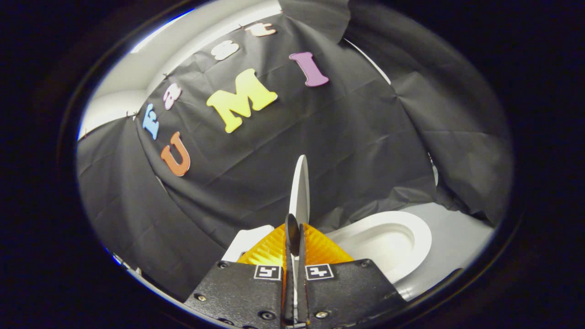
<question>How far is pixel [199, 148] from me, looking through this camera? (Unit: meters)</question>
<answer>roughly 0.837 meters</answer>
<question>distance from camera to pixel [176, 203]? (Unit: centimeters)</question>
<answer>roughly 90.0 centimeters</answer>
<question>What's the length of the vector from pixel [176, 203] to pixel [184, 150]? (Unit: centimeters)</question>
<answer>roughly 55.3 centimeters</answer>
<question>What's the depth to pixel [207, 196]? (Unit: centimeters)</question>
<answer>roughly 96.2 centimeters</answer>
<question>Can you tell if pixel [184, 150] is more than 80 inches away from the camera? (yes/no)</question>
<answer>no</answer>
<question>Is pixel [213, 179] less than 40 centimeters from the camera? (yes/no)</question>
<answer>no</answer>
